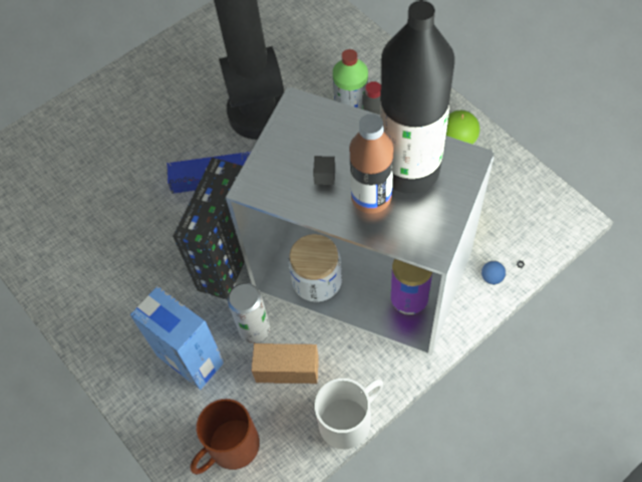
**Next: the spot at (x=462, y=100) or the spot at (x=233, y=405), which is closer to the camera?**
It's the spot at (x=233, y=405).

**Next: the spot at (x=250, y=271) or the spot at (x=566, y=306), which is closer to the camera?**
It's the spot at (x=250, y=271).

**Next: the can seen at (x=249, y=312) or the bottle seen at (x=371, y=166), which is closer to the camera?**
It's the bottle.

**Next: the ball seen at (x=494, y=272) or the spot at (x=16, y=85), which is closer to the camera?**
It's the ball seen at (x=494, y=272).

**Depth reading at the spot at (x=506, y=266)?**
Close to 1.4 meters.

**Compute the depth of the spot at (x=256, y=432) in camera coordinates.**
Close to 1.3 meters.

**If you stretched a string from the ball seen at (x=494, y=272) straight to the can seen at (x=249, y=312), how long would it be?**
I get 0.4 meters.

